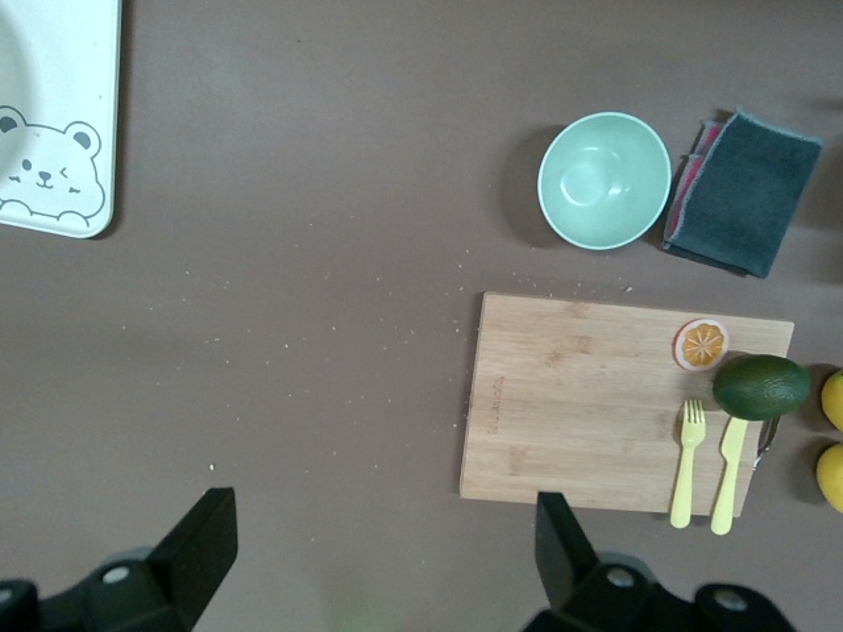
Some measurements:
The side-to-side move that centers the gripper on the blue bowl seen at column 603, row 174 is 18.6 centimeters to the right.
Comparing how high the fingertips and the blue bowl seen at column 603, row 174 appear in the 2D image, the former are lower.
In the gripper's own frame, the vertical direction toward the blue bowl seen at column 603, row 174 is up.
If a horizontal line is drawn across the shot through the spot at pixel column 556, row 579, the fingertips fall above it.
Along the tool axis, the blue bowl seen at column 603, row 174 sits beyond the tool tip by 34.3 centimeters.
